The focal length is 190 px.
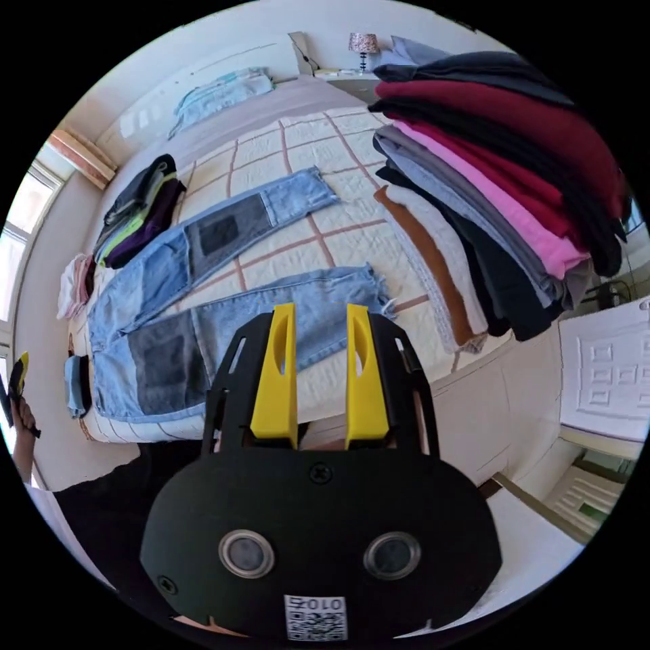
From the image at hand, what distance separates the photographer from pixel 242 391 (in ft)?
0.232

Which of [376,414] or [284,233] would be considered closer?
[376,414]

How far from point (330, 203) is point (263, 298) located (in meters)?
0.237

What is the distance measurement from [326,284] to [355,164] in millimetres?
343

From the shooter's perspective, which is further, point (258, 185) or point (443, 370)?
point (258, 185)

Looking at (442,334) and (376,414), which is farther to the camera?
(442,334)

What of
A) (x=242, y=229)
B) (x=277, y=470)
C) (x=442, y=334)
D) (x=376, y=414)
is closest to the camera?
(x=277, y=470)

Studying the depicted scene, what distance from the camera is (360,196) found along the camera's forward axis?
34.0 cm

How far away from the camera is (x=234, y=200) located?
0.368m

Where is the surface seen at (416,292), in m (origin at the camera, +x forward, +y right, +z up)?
(0.306, 0.161, 0.066)

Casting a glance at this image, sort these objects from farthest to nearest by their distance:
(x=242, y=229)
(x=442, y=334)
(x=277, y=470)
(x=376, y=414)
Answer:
(x=242, y=229) > (x=442, y=334) > (x=376, y=414) > (x=277, y=470)

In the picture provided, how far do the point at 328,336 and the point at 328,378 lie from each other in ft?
0.230

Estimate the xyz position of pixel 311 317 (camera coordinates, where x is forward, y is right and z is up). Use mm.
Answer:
(303, -21, 21)

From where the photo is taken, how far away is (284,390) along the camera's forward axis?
0.236 feet

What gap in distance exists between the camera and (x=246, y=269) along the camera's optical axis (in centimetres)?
33.5

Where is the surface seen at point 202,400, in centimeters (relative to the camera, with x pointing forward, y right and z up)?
(29.9, -23.0, -13.1)

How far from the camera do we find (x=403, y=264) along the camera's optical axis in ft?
1.035

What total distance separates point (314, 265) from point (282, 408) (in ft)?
0.972

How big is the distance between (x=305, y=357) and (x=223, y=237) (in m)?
0.315

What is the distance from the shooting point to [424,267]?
278 millimetres

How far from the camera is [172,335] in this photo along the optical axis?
31.4 centimetres

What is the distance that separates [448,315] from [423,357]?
7.9 cm

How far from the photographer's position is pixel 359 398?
0.070 metres
